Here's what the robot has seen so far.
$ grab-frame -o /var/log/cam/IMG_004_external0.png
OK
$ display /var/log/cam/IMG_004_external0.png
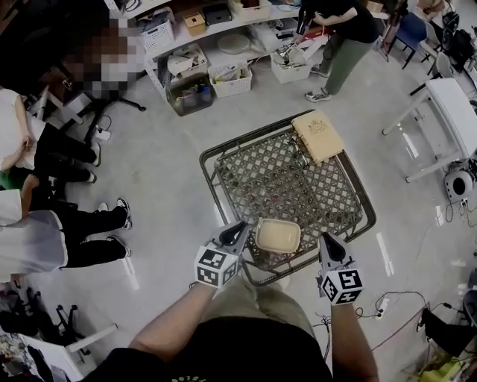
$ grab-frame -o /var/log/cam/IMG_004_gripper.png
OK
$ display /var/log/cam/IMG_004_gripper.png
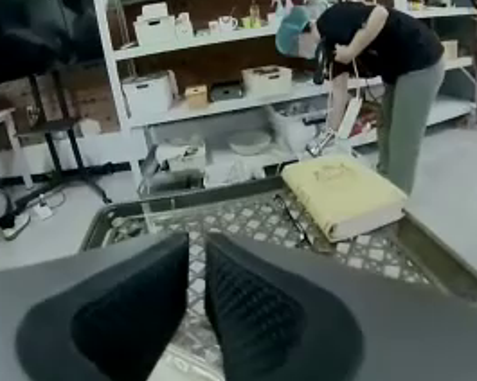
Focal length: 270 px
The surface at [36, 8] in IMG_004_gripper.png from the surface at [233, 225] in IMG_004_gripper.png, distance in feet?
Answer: 6.2 feet.
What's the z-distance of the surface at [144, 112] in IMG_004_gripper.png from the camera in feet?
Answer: 4.9 feet.
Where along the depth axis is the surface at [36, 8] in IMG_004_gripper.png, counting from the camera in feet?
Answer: 3.9 feet.
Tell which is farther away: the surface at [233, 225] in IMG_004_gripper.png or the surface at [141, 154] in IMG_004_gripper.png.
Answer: The surface at [141, 154] in IMG_004_gripper.png.
